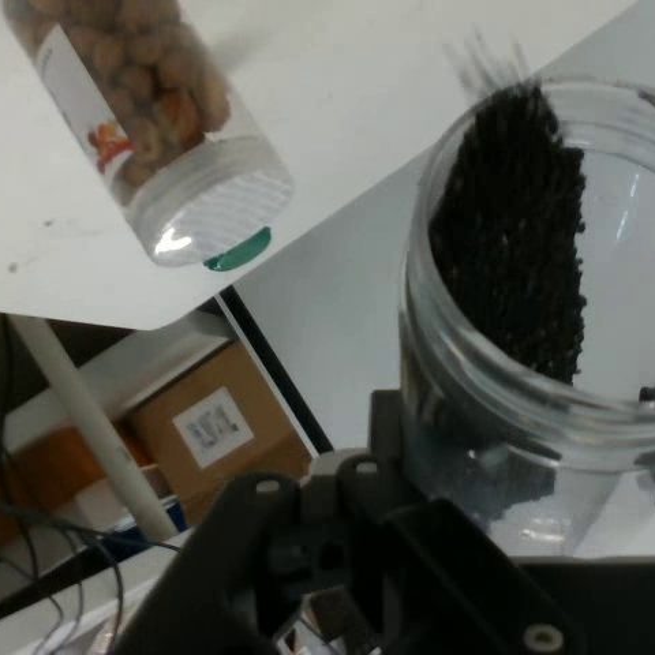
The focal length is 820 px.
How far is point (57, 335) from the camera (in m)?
1.322
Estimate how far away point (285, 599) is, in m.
0.133
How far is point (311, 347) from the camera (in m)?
0.963
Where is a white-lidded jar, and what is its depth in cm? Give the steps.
Position in the image: (199, 183)
Opposite edges: (87, 154), (221, 71)
Size in the image = sqrt((221 - 87)**2 + (154 - 71)**2) = 158 px
Physical size ~ 6.1 cm
Depth = focal length * physical size / size in the image = 820 * 6.1 / 158 = 31.7 cm
